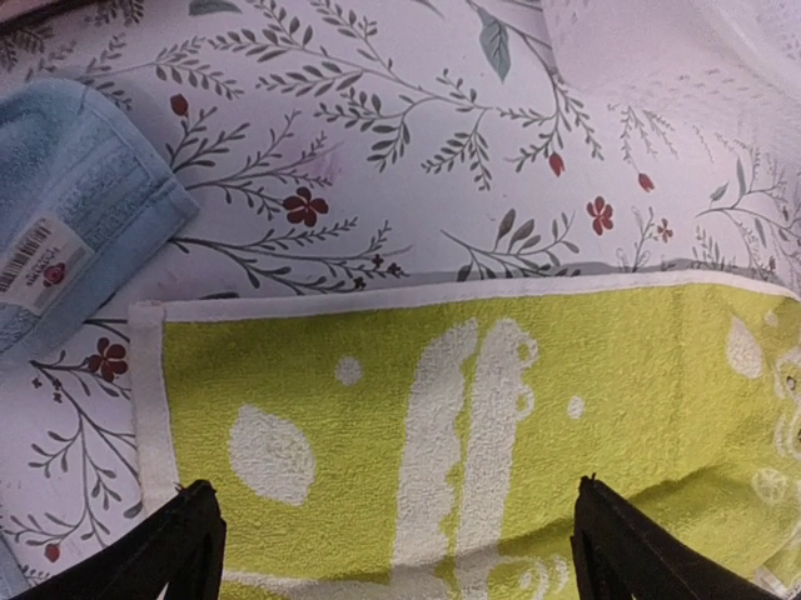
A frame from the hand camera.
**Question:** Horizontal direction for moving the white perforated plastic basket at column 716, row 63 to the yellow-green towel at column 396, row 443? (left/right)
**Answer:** left

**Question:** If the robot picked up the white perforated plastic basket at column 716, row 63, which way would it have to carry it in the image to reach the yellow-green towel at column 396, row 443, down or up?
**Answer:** down

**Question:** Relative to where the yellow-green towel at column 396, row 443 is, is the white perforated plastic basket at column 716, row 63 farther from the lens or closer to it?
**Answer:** closer

